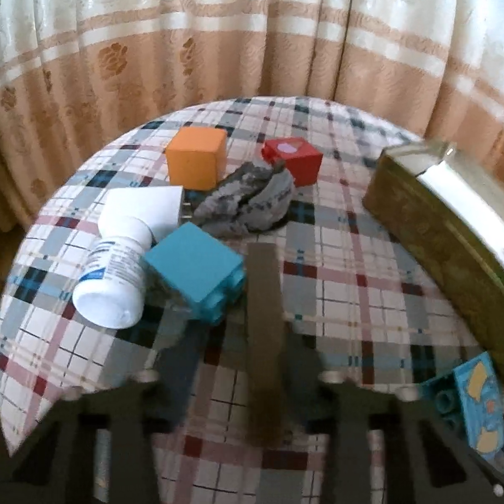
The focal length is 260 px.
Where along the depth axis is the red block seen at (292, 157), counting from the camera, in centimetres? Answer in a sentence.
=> The red block seen at (292, 157) lies at roughly 17.8 centimetres from the camera.
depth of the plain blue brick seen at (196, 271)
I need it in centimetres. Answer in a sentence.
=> The plain blue brick seen at (196, 271) sits 11.4 centimetres from the camera.
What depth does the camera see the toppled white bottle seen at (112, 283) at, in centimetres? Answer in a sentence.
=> In this image, the depth of the toppled white bottle seen at (112, 283) is roughly 10.2 centimetres.
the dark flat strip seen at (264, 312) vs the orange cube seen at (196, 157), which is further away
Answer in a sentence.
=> Between the dark flat strip seen at (264, 312) and the orange cube seen at (196, 157), the object deeper in the scene is the orange cube.
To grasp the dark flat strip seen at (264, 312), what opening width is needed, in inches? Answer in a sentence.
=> Side to side, the width of the dark flat strip seen at (264, 312) is about 0.6 inches.
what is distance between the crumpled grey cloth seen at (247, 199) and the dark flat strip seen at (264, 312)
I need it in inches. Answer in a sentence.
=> A string stretched from the crumpled grey cloth seen at (247, 199) to the dark flat strip seen at (264, 312) would measure 2.7 inches.
